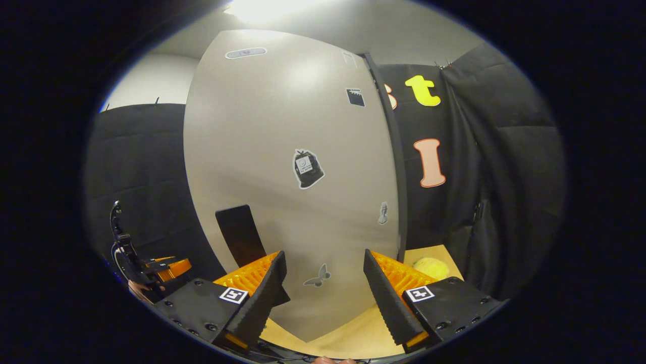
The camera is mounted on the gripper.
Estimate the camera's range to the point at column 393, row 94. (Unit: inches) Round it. 29 in
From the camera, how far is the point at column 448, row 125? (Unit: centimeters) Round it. 69 cm
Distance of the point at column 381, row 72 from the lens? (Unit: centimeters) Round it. 72 cm
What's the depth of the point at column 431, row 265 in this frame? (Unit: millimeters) 497 mm
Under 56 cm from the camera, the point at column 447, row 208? no
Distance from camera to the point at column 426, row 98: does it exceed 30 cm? yes
